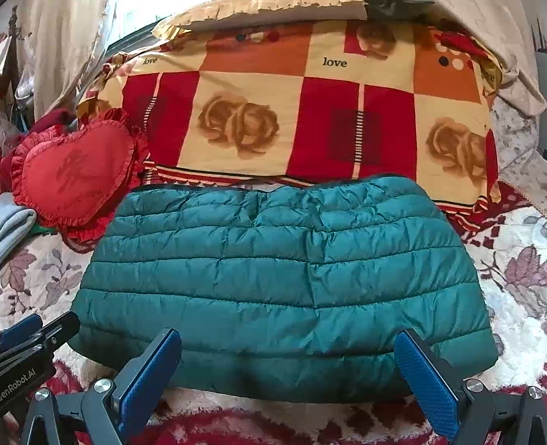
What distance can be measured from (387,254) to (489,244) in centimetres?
33.4

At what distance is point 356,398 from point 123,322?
0.707 ft

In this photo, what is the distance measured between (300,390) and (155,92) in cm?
73.5

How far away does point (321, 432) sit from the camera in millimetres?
152

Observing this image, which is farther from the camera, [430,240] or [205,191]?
[205,191]

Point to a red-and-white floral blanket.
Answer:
(528,279)

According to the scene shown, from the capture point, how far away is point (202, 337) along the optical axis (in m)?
0.174

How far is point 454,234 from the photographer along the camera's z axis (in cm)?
22.0

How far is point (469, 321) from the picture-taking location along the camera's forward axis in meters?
0.144

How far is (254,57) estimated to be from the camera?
1.733 feet

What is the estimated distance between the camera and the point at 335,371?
156 mm

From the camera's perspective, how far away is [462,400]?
0.151 ft

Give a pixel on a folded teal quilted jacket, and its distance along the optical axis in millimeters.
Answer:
(282,272), 210 millimeters

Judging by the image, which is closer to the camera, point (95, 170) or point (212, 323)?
point (212, 323)

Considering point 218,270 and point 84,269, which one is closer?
point 218,270

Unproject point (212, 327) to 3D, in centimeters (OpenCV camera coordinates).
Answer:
(-4.8, 7.9, 17.9)

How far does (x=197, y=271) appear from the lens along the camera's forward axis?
21.6 centimetres

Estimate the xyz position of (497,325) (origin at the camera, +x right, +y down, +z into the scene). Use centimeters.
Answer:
(27.4, 11.3, 19.8)

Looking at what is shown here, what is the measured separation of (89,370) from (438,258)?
414 millimetres
